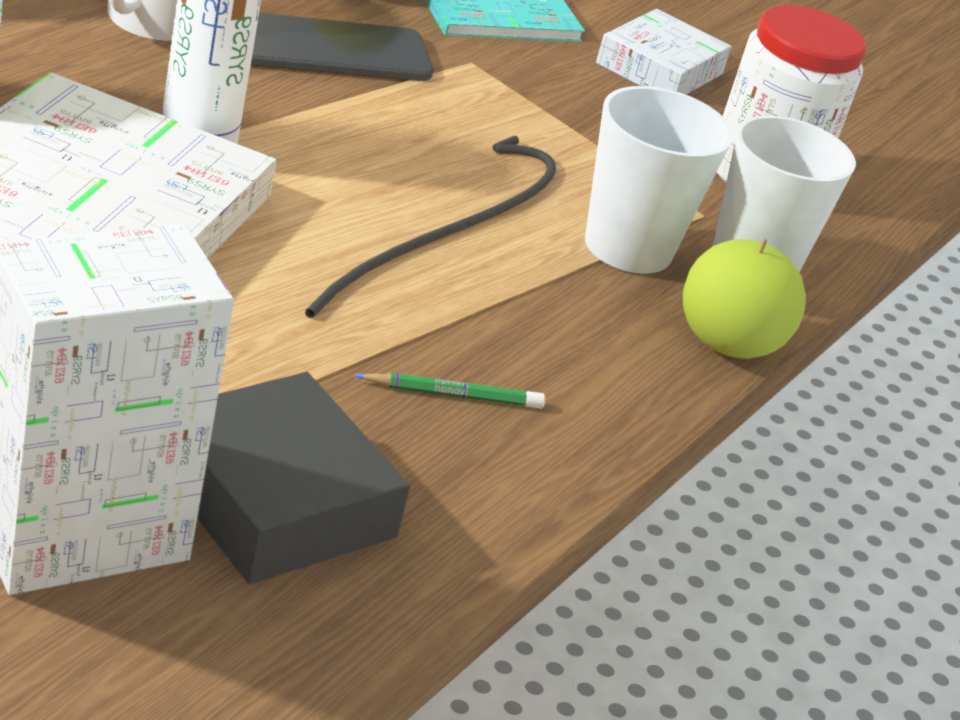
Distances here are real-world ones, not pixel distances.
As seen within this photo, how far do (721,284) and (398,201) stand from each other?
239 mm

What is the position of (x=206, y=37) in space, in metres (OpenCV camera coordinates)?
(-0.176, -0.207, 1.215)

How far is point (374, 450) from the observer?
101.0 cm

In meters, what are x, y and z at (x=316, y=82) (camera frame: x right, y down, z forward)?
(-0.121, -0.206, 1.401)

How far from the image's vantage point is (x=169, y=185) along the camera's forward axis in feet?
3.902

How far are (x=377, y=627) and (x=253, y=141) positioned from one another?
18.35 inches

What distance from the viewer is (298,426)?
1.013m

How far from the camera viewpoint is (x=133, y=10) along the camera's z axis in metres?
1.379

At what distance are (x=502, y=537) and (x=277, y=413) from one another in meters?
0.141

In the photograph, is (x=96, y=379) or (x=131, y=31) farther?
(x=131, y=31)

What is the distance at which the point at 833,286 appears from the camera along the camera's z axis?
132.7 cm

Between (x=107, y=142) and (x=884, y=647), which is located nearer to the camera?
(x=107, y=142)

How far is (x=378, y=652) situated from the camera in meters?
0.945

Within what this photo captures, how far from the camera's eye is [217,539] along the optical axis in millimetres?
980

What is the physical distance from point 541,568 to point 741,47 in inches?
28.61

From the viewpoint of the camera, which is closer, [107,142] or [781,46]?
[107,142]

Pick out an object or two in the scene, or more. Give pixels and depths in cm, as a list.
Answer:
- phone [340, 47]: 143.2 cm
- cup [779, 193]: 122.1 cm

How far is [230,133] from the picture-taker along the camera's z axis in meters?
1.268
